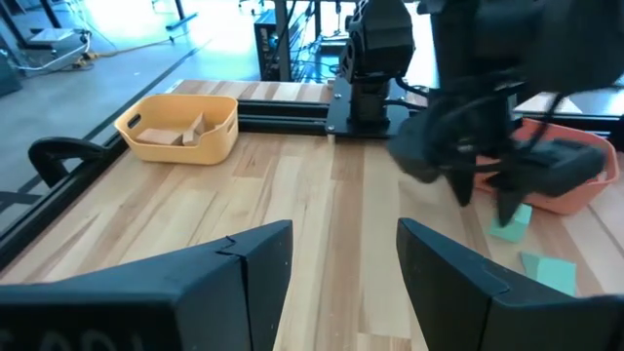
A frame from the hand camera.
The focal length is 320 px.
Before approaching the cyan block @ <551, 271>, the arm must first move 20.2 cm to the right and 11.9 cm down.
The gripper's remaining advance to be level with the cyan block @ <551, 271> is 14.0 cm.
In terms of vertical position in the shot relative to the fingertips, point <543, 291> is further down.
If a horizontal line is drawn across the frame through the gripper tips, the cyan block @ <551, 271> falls below it.
